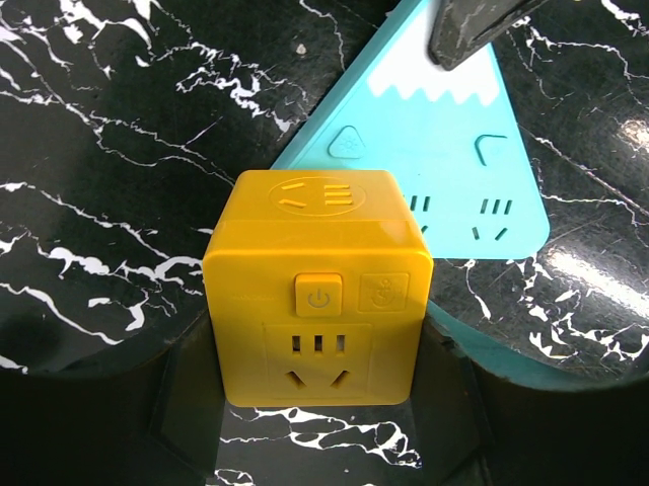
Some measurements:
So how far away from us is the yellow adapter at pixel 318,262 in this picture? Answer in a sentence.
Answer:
From where the picture was taken, the yellow adapter at pixel 318,262 is about 3.8 inches away.
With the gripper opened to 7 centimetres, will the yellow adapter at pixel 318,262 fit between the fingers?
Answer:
yes
